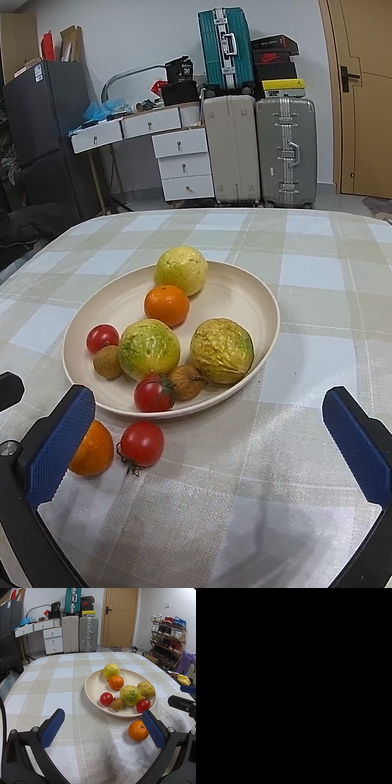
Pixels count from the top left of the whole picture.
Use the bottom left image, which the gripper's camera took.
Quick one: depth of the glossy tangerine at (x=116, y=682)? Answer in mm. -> 265 millimeters.
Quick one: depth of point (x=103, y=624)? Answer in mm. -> 2005 millimeters.
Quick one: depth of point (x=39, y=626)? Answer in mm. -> 1269 millimeters.
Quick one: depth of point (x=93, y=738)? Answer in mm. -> 169 millimeters.
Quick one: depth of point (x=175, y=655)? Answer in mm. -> 1237 millimeters.
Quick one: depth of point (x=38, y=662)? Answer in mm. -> 456 millimeters.
